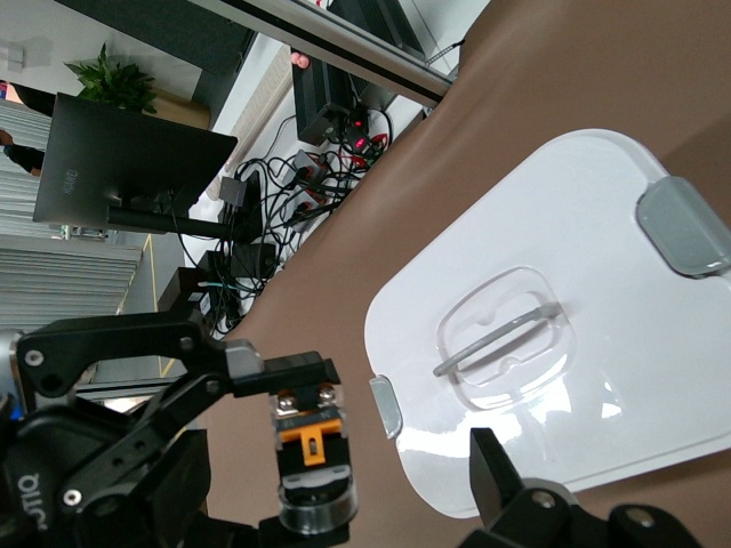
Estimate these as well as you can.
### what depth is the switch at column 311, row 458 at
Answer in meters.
Approximately 0.191 m

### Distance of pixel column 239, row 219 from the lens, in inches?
Approximately 44.3 in

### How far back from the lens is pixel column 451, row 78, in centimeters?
Approximately 61.5 cm

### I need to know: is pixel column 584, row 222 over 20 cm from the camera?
Yes

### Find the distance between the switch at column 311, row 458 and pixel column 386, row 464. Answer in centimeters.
Approximately 53.4 cm

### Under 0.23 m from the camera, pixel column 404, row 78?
No

